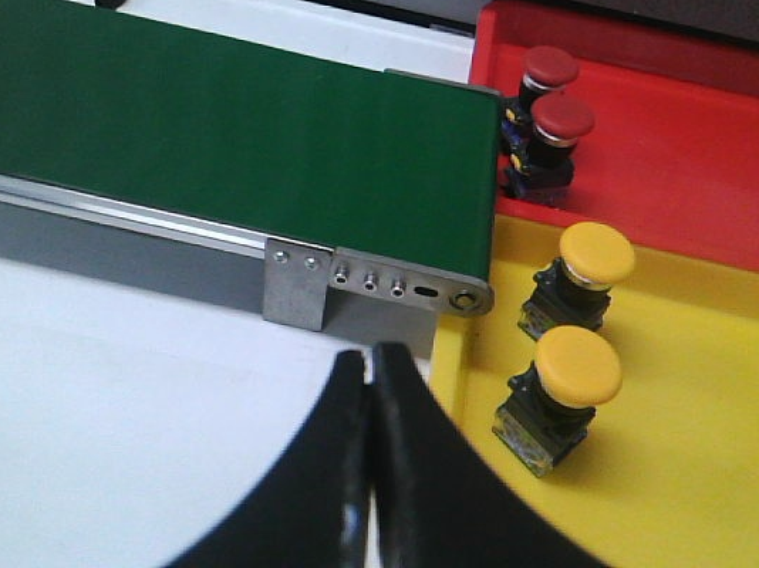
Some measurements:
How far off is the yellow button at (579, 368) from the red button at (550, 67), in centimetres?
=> 22.5 cm.
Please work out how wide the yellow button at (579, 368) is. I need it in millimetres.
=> 37 mm.
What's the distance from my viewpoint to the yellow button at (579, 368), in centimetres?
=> 30.2 cm.
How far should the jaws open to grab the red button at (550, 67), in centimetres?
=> 3.4 cm.
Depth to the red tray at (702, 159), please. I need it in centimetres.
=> 52.9 cm.
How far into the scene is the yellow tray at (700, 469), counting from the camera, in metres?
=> 0.359 m.
